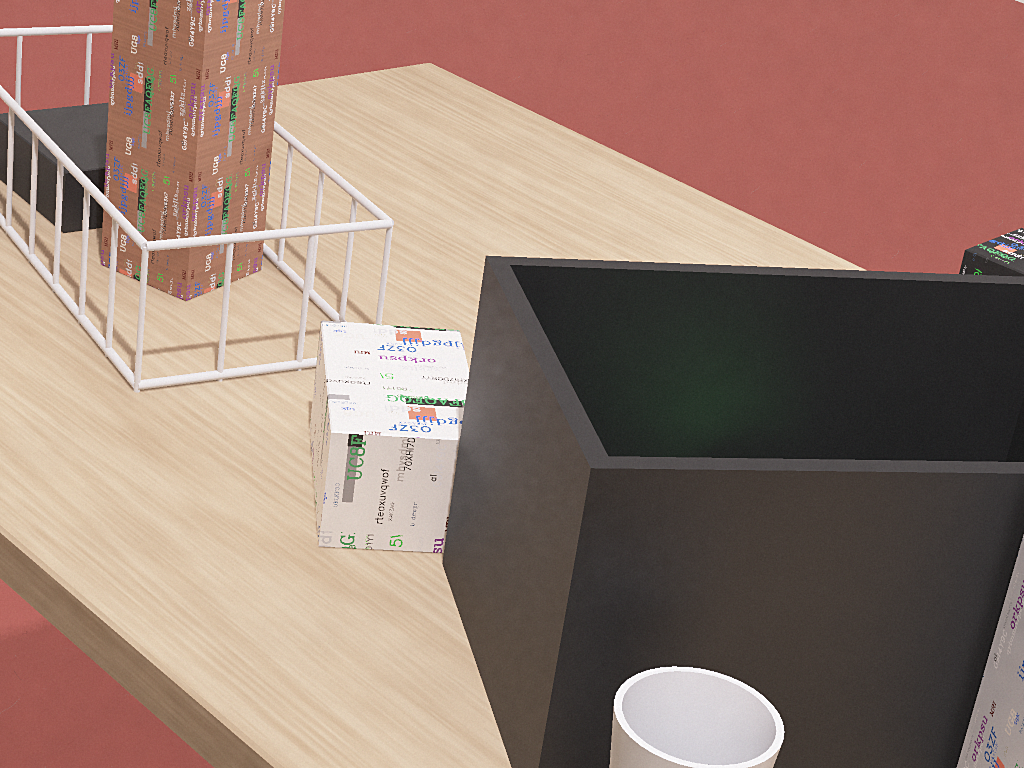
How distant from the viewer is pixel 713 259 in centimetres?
144.1

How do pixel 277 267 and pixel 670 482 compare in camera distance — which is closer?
pixel 670 482

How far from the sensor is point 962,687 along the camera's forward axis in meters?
0.873

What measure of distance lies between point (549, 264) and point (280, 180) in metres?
0.550

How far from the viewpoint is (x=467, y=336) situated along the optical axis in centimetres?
127.2

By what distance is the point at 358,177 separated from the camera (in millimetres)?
1489

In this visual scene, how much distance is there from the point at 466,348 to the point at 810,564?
46.6 cm

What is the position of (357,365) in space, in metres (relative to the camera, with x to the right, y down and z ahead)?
(-0.081, -0.010, 1.064)

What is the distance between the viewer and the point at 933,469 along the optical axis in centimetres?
81.8

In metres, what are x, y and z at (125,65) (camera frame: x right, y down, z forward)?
(-0.233, -0.192, 1.227)

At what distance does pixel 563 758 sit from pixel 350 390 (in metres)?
0.267

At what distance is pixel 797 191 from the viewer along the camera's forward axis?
4.245m

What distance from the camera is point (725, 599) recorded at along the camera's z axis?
82.3 cm

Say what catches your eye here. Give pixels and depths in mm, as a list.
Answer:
- box (386,434): 1001 mm

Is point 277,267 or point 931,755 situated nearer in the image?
point 931,755

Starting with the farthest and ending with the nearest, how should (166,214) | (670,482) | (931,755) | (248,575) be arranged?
(166,214)
(248,575)
(931,755)
(670,482)

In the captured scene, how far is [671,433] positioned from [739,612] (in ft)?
0.637

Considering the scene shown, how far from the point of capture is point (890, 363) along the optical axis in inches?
40.07
